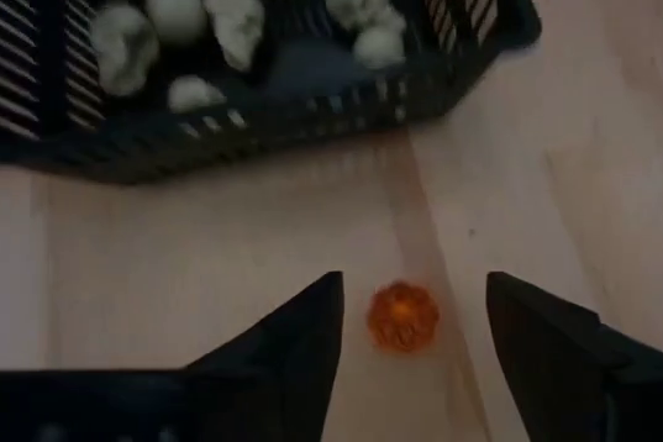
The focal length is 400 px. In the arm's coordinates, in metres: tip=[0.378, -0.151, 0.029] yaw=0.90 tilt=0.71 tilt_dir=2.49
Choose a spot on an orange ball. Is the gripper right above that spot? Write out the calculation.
Orange ball: pixel (403, 319)
Spot straight below the gripper: (419, 308)
Offset right in the picture ≈ -0.005 m
Offset up in the picture ≈ -0.003 m
Picture right, in the arm's axes = (cos(yaw), sin(yaw)) = (cos(0.90), sin(0.90)) = (0.622, 0.783)
Picture up, in the arm's axes = (-sin(yaw), cos(yaw)) = (-0.783, 0.622)
Move = offset right * picture right + offset up * picture up = -0.005 * (0.622, 0.783) + (-0.003) * (-0.783, 0.622) = (-0.001, -0.006) m
Target = tip + move = (0.378, -0.151) + (-0.001, -0.006) = (0.377, -0.157) m
Length of the move = sqrt((-0.001)^2 + (-0.006)^2) = 0.006 m
Lined up (within 0.02 m)? 0.006 < 0.02, so yes
